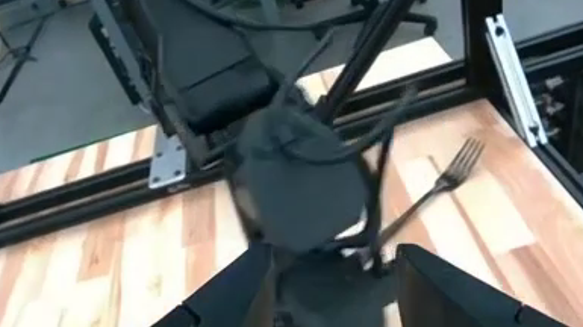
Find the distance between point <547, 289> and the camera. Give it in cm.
About 40.7 centimeters.

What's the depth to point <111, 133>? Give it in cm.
About 245.9 centimeters.

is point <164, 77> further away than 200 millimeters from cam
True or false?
True.

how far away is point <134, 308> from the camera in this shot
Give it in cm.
About 51.3 centimeters.

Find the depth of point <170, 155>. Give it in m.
About 0.671 meters.

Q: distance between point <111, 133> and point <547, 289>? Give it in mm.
About 2352 millimeters.

